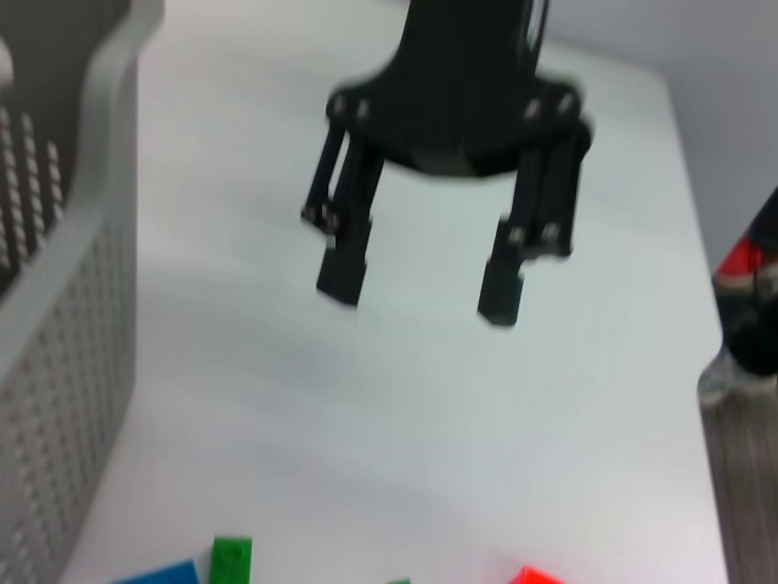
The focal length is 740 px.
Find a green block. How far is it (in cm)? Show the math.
Location: (231, 554)
Edges: (212, 560), (251, 560)
Size in the image = 251 − 212 = 39 px
True size ≈ 1.5 cm
Distance = focal length × true size ÷ size in the image = 740 × 1.5 ÷ 39 = 28.5 cm
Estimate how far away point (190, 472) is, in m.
0.32
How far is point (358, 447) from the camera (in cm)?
35.0
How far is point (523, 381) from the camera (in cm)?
40.1
